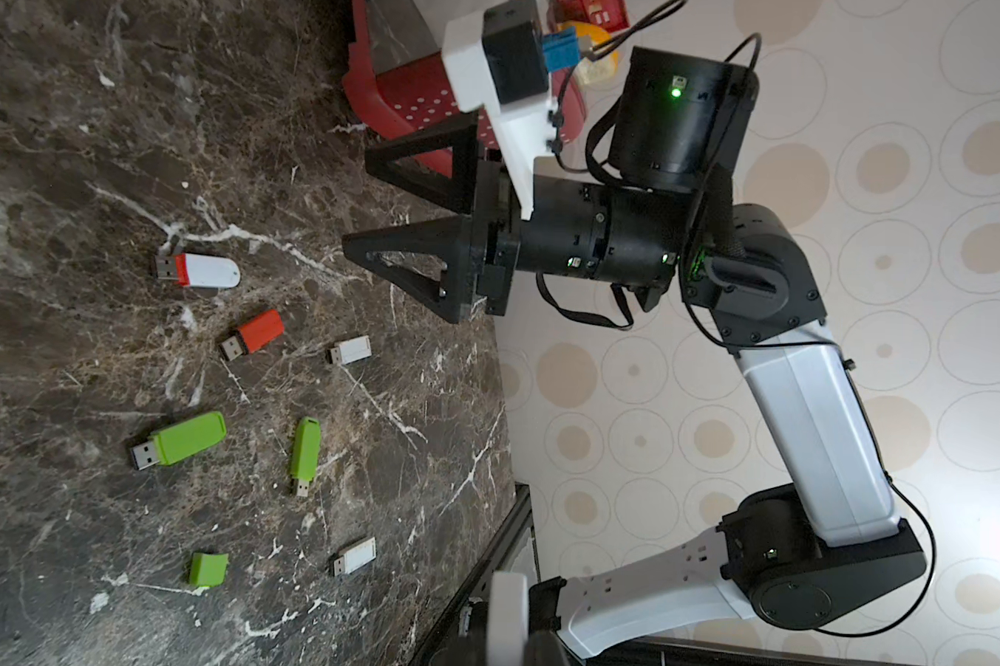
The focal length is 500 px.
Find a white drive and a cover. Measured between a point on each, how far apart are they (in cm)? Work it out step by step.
White drive: at (205, 270), depth ≈ 30.4 cm
Cover: at (504, 658), depth ≈ 8.8 cm
Gap across the image ≈ 21.2 cm
Depth gap = 30.4 - 8.8 = 21.6 cm
Straight-line distance = √(gap across the image² + depth gap²) = √(21.2² + 21.6²) = 30.3 cm
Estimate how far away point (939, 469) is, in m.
0.695
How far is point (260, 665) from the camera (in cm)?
33.2
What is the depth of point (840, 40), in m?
0.635
